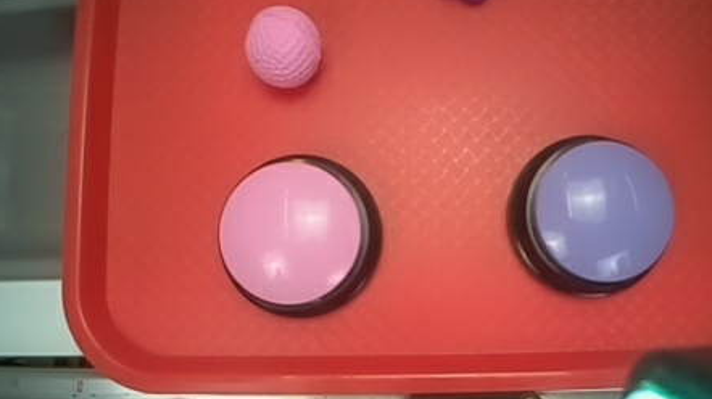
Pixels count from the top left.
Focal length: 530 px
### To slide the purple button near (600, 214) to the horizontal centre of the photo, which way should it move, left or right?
Left

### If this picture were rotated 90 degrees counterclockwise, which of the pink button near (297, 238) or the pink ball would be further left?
The pink ball

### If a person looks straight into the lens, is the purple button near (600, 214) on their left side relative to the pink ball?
Yes

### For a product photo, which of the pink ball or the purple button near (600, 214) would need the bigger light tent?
The purple button

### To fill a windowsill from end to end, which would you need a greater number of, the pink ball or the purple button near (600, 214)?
The pink ball

